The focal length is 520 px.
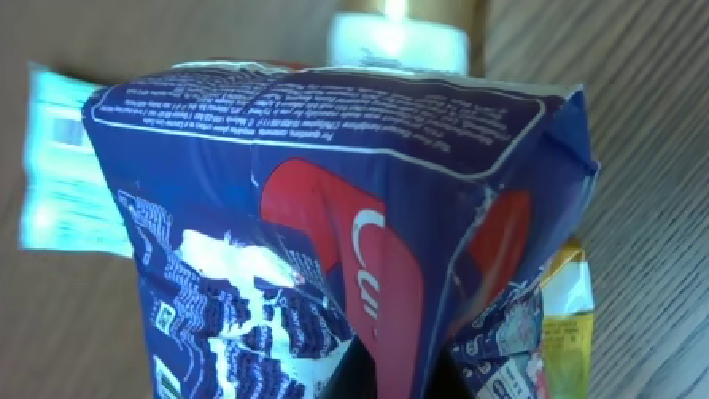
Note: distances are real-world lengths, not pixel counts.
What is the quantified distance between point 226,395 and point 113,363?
0.590 feet

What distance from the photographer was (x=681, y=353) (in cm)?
20.3

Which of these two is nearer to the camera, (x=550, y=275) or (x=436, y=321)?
(x=436, y=321)

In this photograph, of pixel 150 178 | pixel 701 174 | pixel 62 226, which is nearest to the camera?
pixel 150 178

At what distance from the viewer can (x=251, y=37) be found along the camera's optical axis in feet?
0.76

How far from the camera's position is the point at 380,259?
0.08m

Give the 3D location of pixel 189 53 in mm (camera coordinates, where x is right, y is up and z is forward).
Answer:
(-75, 68, 240)

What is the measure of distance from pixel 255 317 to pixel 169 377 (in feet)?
0.14

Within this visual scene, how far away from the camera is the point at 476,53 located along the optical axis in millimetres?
203

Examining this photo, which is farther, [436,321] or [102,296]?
[102,296]

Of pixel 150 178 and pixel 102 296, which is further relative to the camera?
pixel 102 296

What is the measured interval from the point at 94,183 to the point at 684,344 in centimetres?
26.0

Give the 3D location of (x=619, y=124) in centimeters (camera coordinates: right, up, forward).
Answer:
(10.4, 2.9, 19.3)

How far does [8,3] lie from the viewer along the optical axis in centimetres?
26.1

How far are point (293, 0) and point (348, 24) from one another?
6.0cm

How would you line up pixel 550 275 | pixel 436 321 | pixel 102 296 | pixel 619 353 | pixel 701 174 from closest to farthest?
1. pixel 436 321
2. pixel 550 275
3. pixel 701 174
4. pixel 619 353
5. pixel 102 296

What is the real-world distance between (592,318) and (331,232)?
110 mm

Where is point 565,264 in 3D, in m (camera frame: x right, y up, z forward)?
(0.064, -0.020, 0.154)

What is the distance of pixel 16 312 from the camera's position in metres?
0.29

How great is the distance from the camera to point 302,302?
0.367 feet

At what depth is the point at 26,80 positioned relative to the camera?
26.6cm

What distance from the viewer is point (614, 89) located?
191 mm

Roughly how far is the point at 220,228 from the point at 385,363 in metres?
0.05
